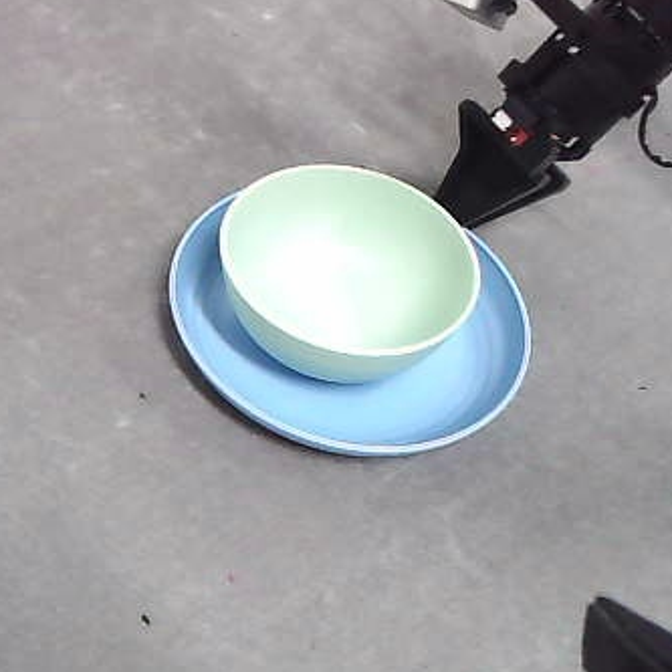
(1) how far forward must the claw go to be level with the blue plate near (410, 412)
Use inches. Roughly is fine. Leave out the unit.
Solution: 14
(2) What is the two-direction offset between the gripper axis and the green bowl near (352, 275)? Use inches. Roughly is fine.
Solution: right by 2 and down by 2
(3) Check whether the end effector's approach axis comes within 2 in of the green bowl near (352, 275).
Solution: no
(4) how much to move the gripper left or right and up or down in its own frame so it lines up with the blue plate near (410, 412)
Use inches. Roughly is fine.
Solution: right by 3 and down by 4
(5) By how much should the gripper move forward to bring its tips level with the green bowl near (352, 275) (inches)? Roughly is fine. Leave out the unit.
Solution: 17
